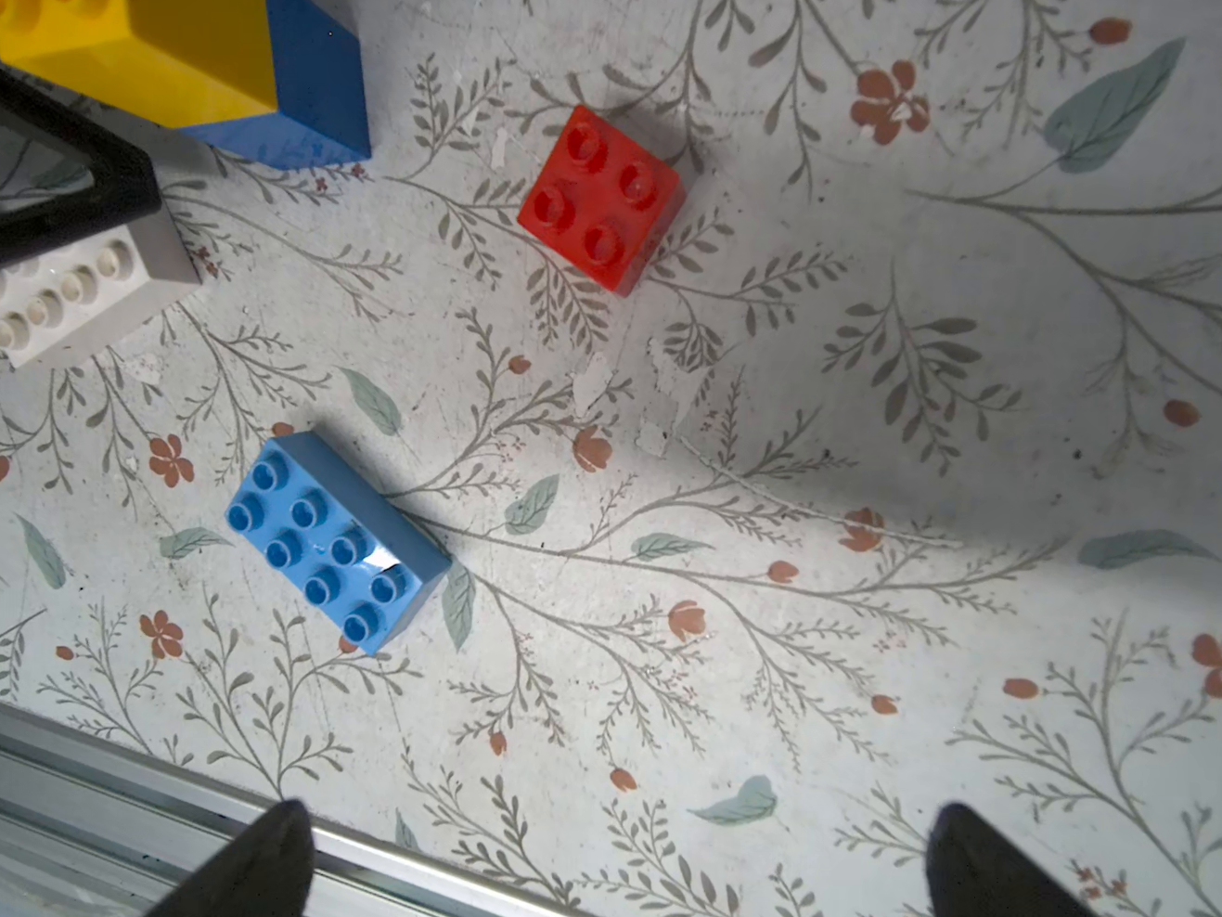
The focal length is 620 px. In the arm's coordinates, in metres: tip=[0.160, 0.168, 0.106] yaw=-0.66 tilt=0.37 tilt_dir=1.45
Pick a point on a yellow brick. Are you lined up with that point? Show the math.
Yellow brick: pixel (136, 18)
Going straight down, the gripper lands at: (695, 608)
Gap right in the image ≈ -0.100 m
Gap up in the image ≈ 0.126 m
Image right, in the arm's axes = (cos(yaw), sin(yaw)) = (cos(-0.66), sin(-0.66)) = (0.790, -0.613)
Image up, in the arm's axes = (-sin(yaw), cos(yaw)) = (0.613, 0.790)
Move = gap right · image right + gap up · image up = -0.100 · (0.790, -0.613) + 0.126 · (0.613, 0.790) = (-0.002, 0.161) m
Goal = tip + move = (0.160, 0.168) + (-0.002, 0.161) = (0.158, 0.329) m
Length of the move = √((-0.002)² + 0.161²) = 0.161 m
Lined up (within 0.02 m)? 0.161 ≥ 0.02, so no
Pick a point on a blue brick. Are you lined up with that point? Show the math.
Blue brick: pixel (366, 567)
Going straight down, the gripper lands at: (695, 608)
Gap right in the image ≈ -0.099 m
Gap up in the image ≈ 0.010 m
Image right, in the arm's axes = (cos(yaw), sin(yaw)) = (cos(-0.66), sin(-0.66)) = (0.790, -0.613)
Image up, in the arm's axes = (-sin(yaw), cos(yaw)) = (0.613, 0.790)
Move = gap right · image right + gap up · image up = -0.099 · (0.790, -0.613) + 0.010 · (0.613, 0.790) = (-0.072, 0.069) m
Goal = tip + move = (0.160, 0.168) + (-0.072, 0.069) = (0.088, 0.237) m
Length of the move = √((-0.072)² + 0.069²) = 0.100 m
Lined up (within 0.02 m)? 0.100 ≥ 0.02, so no
